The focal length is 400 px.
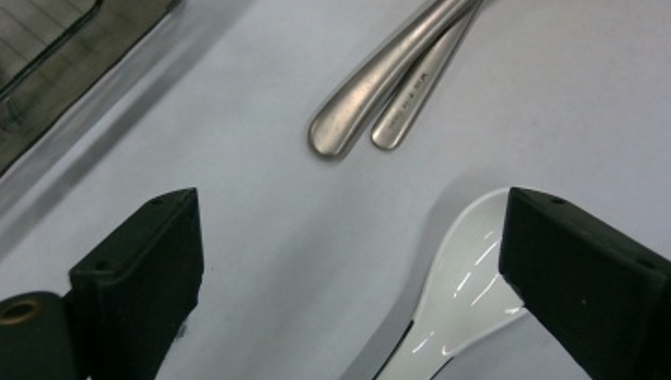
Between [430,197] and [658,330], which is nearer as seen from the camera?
[658,330]

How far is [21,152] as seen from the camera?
15.2 cm

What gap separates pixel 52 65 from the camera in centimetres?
13.8

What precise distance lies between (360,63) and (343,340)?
11.5 centimetres

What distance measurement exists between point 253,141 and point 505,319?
0.119 metres

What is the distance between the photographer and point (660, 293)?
0.064 metres

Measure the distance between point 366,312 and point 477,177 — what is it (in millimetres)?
72

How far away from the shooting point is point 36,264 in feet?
0.483

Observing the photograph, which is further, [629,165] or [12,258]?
[629,165]

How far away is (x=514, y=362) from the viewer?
0.155 meters

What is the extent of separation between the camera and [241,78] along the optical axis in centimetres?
17.0

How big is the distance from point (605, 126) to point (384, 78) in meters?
0.099

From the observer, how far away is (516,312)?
153 mm

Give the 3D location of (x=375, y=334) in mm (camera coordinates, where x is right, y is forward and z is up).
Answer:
(15, 153, -54)

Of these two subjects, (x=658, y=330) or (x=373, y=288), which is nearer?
(x=658, y=330)

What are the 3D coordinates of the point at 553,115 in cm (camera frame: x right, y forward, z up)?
(9.5, 17.8, 3.3)

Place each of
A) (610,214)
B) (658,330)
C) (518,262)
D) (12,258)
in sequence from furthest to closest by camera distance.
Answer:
(610,214) → (12,258) → (518,262) → (658,330)

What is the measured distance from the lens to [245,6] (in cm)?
17.8

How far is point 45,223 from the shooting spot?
150mm

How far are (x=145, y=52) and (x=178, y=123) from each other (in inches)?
1.44

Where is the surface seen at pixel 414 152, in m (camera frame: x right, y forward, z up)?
(0.033, 0.169, 0.016)

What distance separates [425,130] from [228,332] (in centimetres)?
11.3

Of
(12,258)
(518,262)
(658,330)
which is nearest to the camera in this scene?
(658,330)
